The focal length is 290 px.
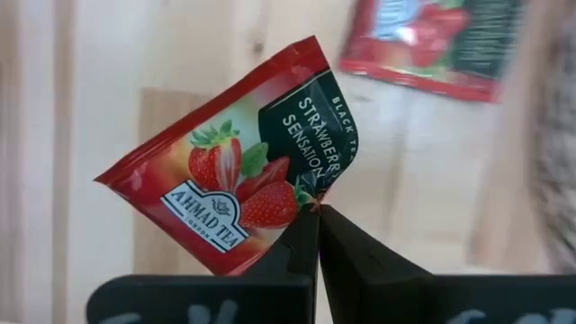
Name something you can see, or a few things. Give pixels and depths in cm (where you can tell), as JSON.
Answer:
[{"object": "red strawberry tea sachet", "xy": [236, 206], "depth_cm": 9.8}, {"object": "dark label band", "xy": [312, 191]}]

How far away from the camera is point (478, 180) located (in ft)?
0.475

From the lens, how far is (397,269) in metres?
0.060

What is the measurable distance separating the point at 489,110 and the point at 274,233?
0.119 m

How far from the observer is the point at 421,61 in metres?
0.134

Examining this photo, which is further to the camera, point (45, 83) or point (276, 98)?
point (45, 83)

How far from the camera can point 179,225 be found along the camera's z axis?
9.5cm

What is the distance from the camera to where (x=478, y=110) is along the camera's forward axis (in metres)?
0.140

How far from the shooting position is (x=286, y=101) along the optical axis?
93 millimetres

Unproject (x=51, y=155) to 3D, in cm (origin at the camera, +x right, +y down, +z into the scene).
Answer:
(-11.9, -0.4, 14.6)

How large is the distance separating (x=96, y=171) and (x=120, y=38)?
0.066 meters

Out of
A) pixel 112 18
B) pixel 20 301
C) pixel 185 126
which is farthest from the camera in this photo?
pixel 20 301

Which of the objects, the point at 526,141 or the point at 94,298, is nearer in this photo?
the point at 94,298

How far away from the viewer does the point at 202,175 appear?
9.3 centimetres

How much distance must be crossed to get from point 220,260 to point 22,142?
12.6 centimetres

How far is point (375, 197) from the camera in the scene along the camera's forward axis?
0.147 m

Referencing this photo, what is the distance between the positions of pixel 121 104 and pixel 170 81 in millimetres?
27

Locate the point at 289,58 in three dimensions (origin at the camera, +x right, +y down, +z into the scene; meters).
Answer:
(0.000, -0.032, 0.090)
